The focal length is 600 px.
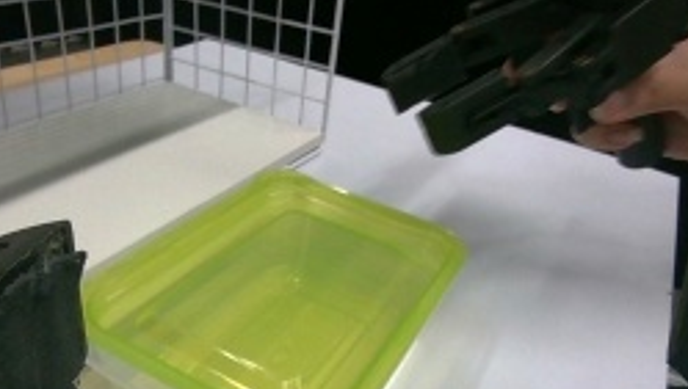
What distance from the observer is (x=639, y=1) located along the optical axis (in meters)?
0.252

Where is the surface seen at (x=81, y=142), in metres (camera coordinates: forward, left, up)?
(0.385, 0.172, 0.034)

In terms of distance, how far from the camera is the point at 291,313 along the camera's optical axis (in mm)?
289

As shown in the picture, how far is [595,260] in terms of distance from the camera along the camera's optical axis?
379mm

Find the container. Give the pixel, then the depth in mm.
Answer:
(280,296), 299 mm

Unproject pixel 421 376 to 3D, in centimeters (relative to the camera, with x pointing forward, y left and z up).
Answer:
(26.4, -3.4, -8.1)

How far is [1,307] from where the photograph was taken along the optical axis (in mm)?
67

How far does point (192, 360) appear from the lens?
0.819ft

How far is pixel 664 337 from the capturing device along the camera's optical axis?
0.317 m

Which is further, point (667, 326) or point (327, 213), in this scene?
point (667, 326)

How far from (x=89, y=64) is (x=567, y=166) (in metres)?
0.417

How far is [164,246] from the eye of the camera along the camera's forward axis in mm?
239

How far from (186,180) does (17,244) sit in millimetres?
289

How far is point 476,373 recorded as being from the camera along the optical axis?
271mm

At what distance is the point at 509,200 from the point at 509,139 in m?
0.121

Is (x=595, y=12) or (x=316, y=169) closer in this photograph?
(x=595, y=12)

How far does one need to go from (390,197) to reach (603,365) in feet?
0.571

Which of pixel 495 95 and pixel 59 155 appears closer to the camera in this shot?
pixel 495 95
